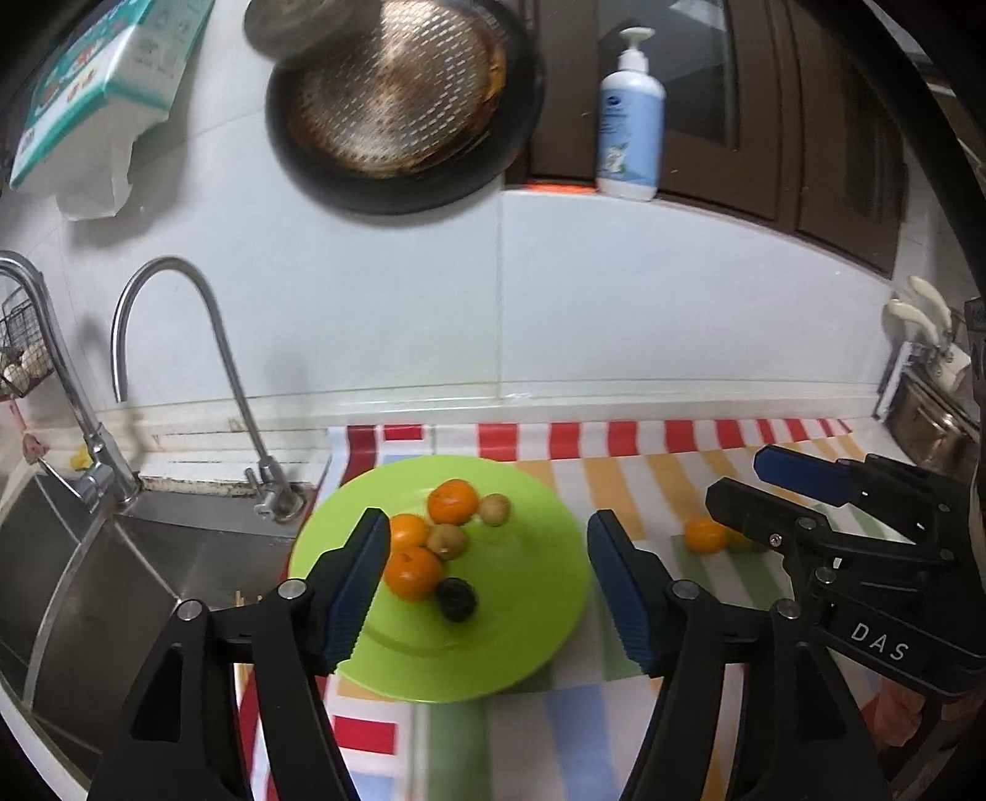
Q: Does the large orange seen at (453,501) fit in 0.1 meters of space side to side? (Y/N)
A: Y
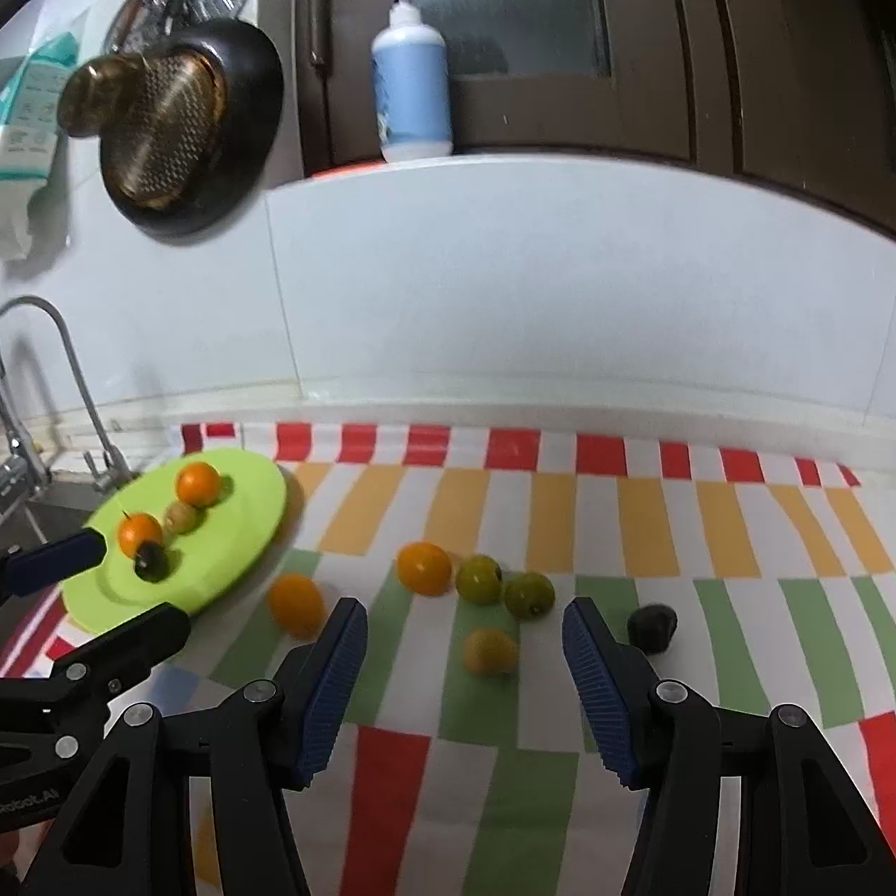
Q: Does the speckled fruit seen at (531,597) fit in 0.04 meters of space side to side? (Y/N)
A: Y
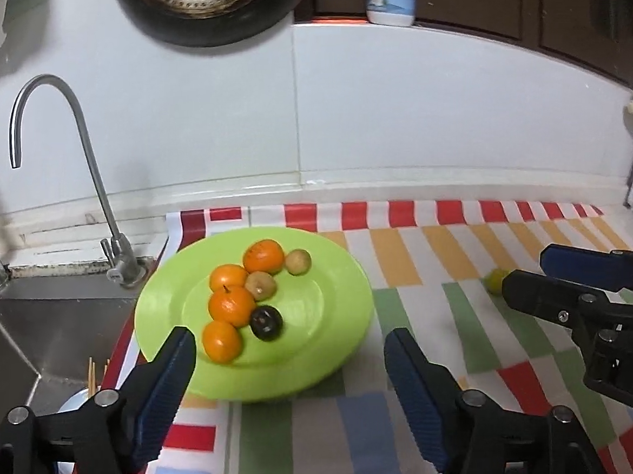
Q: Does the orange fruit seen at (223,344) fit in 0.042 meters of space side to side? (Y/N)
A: Y
